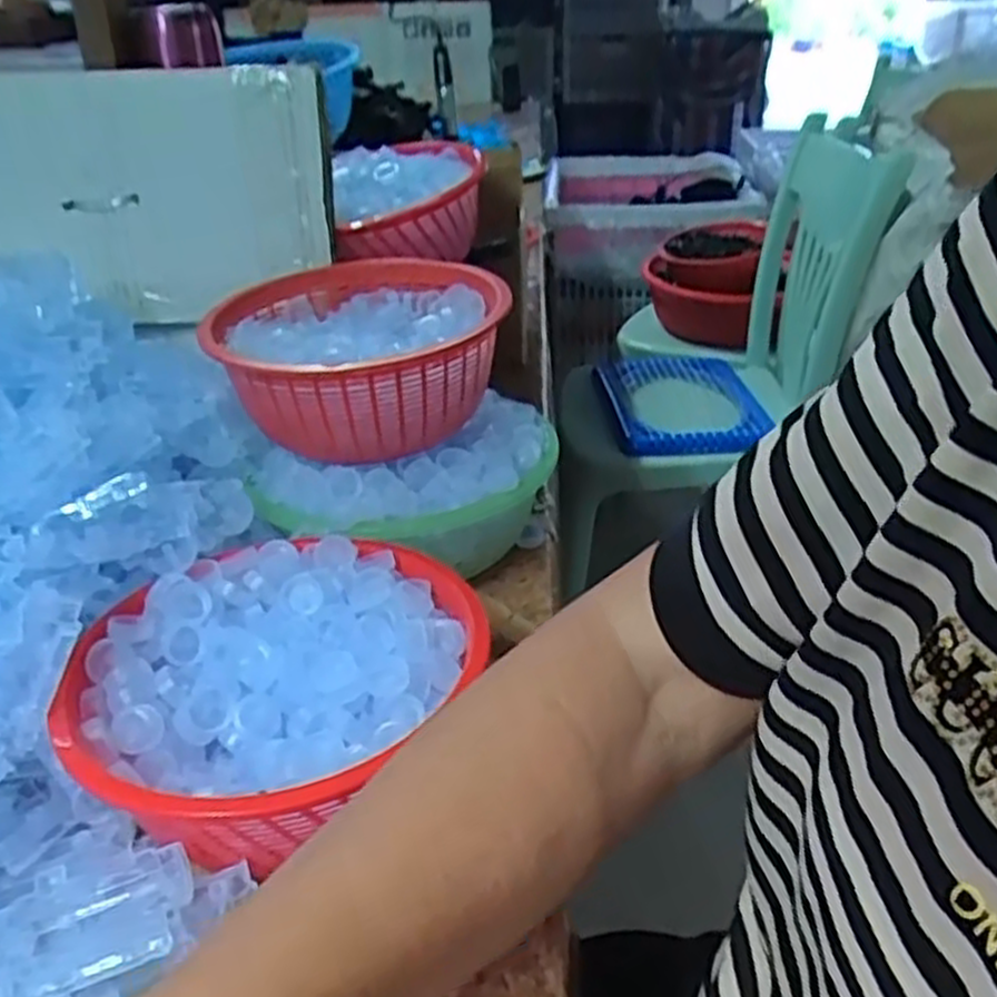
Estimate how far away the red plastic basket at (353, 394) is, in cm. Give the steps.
Edge pixels: (197, 341), (511, 296)
Actual size ≈ 19.7 cm
Size in pixels = √((511 - 197)² + (341 - 296)²) = 317 px
Focal length ≈ 890 px
Depth = focal length · actual size / size in pixels = 890 · 19.7 / 317 = 55.3 cm
